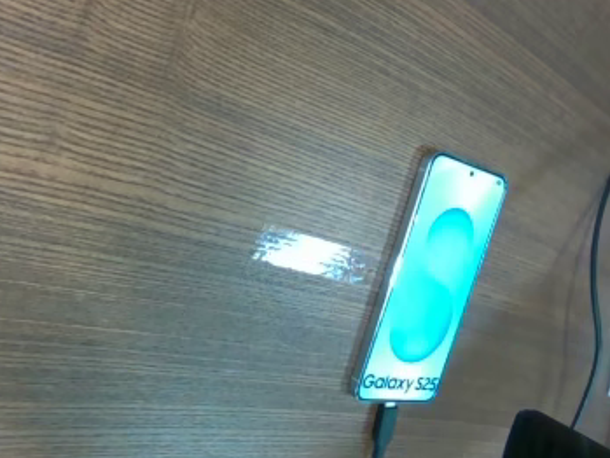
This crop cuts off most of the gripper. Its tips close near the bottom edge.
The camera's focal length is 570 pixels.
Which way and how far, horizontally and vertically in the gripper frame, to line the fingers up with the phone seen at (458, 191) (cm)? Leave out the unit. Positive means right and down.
12.2, 4.3
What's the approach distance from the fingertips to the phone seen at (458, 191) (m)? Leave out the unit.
0.224
